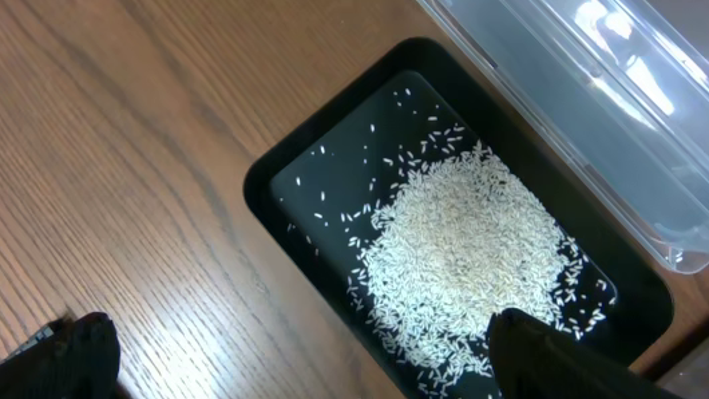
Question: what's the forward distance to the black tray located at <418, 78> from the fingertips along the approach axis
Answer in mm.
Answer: 287

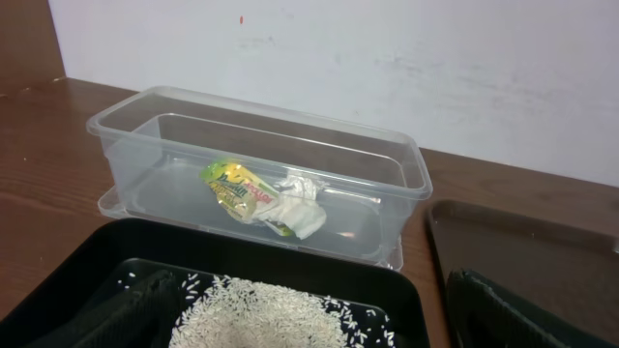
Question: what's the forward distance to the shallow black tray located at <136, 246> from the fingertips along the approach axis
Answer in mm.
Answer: 153

